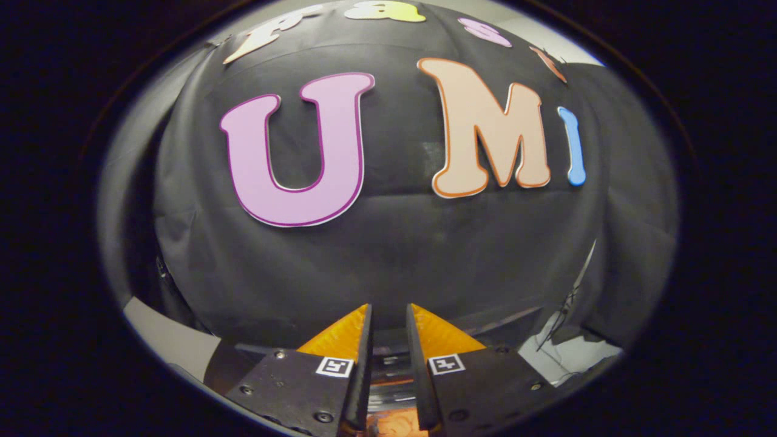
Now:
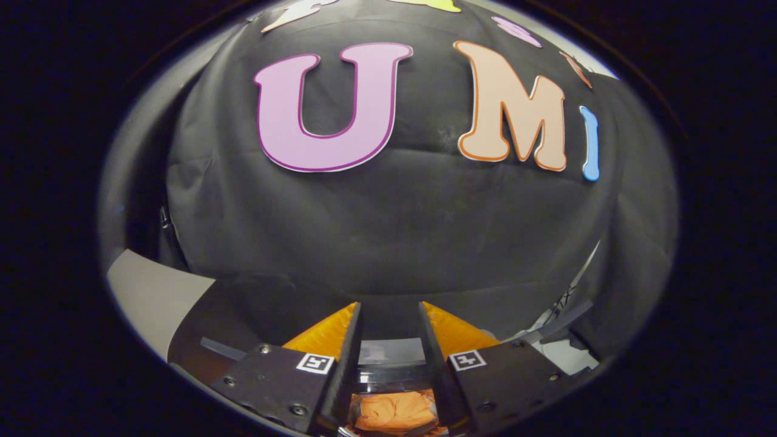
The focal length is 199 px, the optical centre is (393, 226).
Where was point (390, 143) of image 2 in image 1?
[363, 191]
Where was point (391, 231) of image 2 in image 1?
[373, 262]
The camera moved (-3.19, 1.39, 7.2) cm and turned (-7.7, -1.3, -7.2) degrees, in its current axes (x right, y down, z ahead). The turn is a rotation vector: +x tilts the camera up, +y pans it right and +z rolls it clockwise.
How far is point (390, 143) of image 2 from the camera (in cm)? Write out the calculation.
Same point in image 1: (363, 191)
Lens distortion: too large to triangulate
Depth ≈ 23.3 cm
